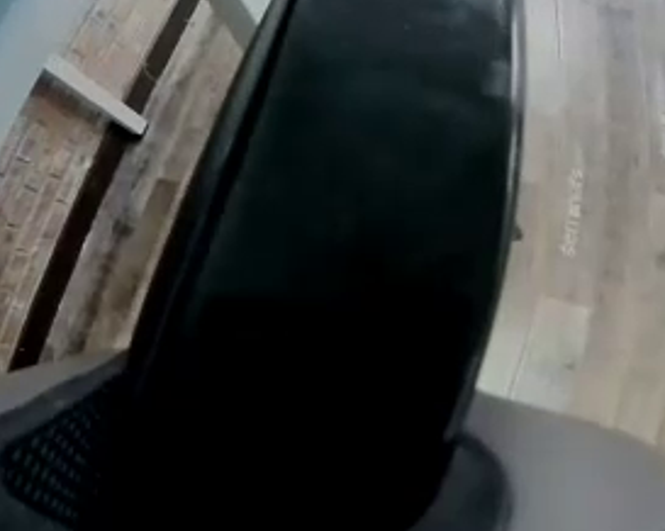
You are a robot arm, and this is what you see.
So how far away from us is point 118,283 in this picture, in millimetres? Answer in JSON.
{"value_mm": 994}

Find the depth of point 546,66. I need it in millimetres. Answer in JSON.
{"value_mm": 785}

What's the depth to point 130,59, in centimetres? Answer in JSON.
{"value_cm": 97}

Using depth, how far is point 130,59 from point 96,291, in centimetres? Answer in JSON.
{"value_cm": 80}

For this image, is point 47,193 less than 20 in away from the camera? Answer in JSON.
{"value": false}

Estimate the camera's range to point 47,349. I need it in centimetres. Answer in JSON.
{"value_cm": 101}

